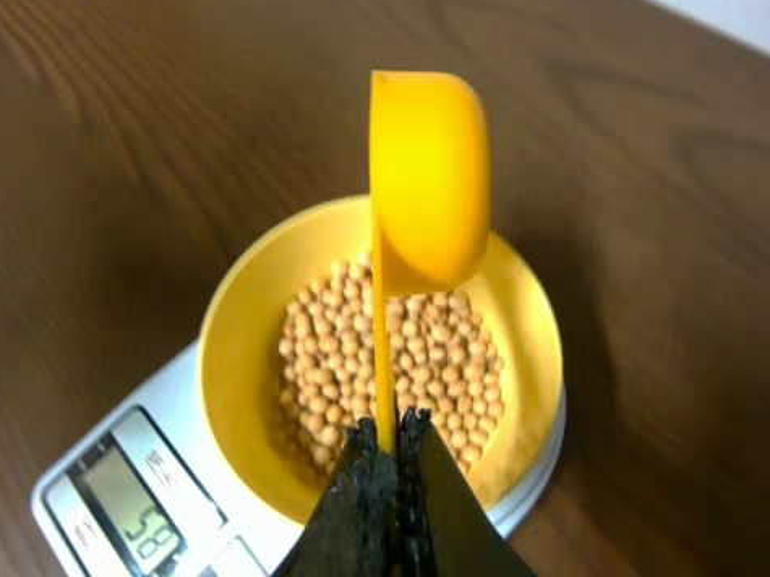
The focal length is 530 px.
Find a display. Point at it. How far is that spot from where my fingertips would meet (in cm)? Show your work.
Where the fingertips would meet: pixel (376, 475), depth: about 9.5 cm
Display: pixel (143, 527), depth: about 21.0 cm
Forward = object depth - fingertip depth = 21.0 - 9.5 = 11.5 cm
Right of the fingertips: about -9.4 cm
Down from the fingertips: about 6.4 cm
Straight-line distance = sqrt(forward^2 + right^2 + down^2) = sqrt(11.5^2 + (-9.4)^2 + 6.4^2) = 16.2 cm
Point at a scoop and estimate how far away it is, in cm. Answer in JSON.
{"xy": [427, 128], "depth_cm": 12.6}
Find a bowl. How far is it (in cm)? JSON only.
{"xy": [323, 235], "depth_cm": 20.7}
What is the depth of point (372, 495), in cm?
7.6
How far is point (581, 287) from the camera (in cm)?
27.1
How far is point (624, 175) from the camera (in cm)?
30.3
